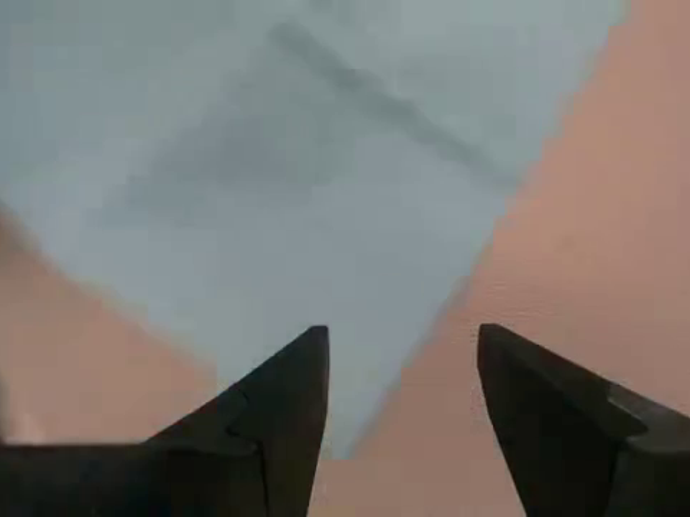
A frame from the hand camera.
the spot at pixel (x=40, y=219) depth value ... 7 inches
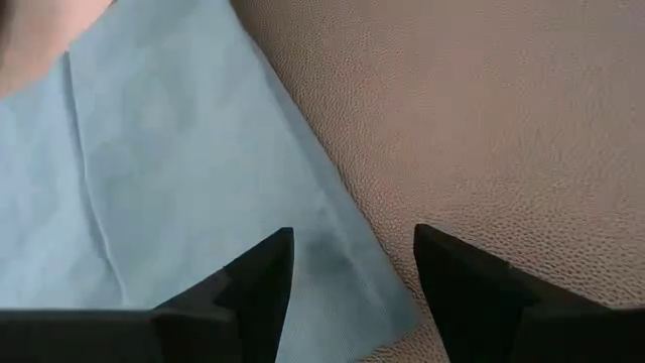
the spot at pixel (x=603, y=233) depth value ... 4 inches
